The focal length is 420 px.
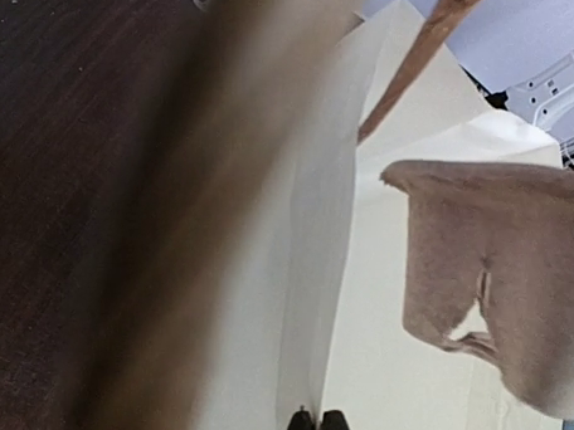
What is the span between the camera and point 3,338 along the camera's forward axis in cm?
28.9

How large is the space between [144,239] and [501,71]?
64.3cm

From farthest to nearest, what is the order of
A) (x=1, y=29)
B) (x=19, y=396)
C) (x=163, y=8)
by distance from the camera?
(x=163, y=8) → (x=1, y=29) → (x=19, y=396)

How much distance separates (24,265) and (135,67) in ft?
0.771

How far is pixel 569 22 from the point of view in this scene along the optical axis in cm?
51.8

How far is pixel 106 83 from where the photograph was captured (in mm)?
399

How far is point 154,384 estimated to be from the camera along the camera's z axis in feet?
1.064

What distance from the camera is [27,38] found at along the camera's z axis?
14.76 inches

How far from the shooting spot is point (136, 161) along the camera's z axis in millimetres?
388

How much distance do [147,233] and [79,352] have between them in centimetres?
12.2

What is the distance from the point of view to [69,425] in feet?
0.948

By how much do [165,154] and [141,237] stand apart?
0.086 m

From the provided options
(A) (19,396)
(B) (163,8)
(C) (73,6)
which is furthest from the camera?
(B) (163,8)

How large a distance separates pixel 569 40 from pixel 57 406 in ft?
2.710

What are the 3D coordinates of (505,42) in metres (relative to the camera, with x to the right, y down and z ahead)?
(0.361, -0.290, 0.601)

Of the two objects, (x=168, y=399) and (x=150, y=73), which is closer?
(x=168, y=399)

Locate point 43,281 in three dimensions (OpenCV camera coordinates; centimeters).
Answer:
(-20.8, 5.6, 31.9)

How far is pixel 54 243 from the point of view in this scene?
333 mm

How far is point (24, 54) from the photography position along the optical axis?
1.211 feet

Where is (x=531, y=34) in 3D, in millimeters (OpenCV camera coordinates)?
(396, -296, 568)

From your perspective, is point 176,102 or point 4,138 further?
point 176,102

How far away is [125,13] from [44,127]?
0.575ft

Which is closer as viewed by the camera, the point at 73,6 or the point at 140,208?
the point at 140,208
